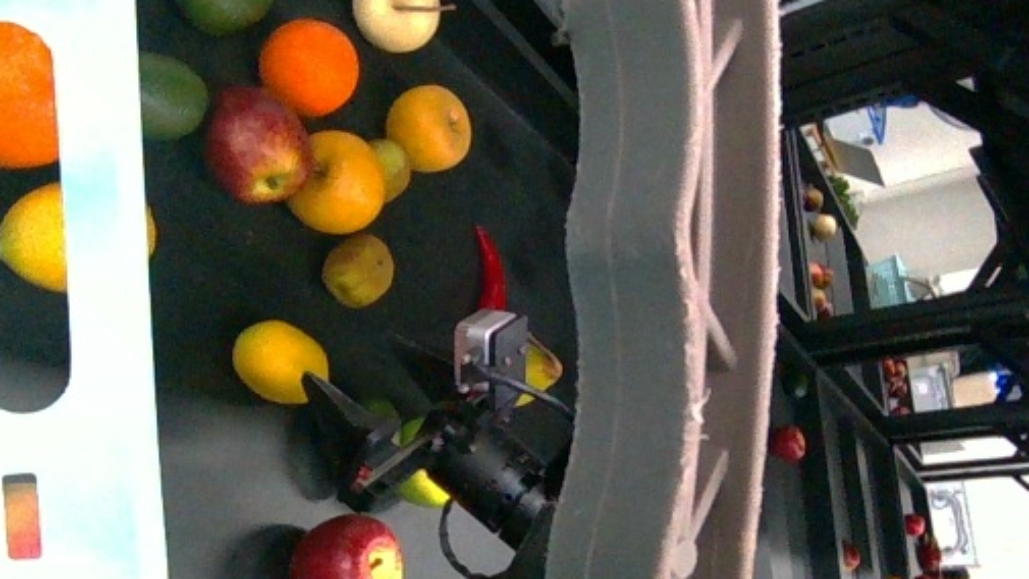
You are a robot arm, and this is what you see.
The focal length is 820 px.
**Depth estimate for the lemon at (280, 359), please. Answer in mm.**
579 millimeters

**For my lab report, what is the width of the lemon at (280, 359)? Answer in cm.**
6.1 centimeters

